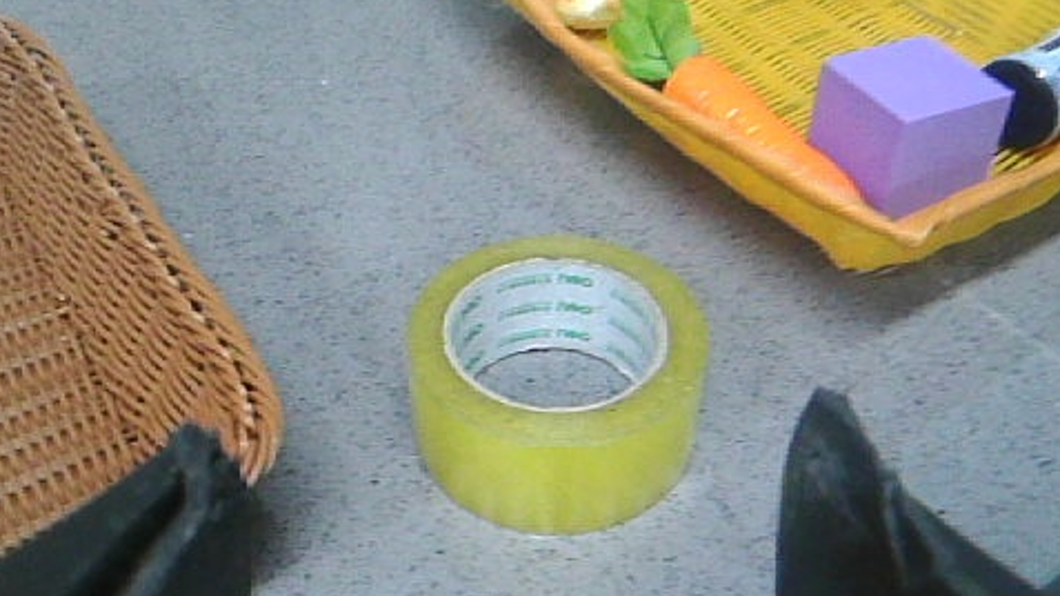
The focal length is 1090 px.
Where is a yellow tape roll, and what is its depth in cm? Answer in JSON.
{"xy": [532, 468], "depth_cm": 36.5}
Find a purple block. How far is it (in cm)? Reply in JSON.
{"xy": [907, 112], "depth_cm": 46.6}
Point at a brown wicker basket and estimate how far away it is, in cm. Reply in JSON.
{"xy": [25, 332], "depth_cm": 44.3}
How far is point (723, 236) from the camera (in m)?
0.51
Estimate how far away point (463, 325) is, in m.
0.42
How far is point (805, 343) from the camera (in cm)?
46.0
